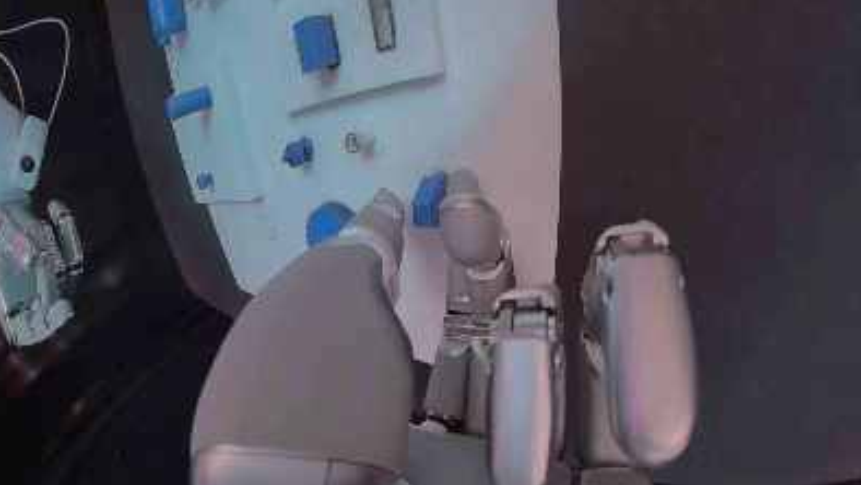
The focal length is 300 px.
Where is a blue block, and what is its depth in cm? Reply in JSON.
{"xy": [315, 38], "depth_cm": 13.0}
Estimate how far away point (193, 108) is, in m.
0.20
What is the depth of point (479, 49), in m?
0.12
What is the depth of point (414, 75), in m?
0.13
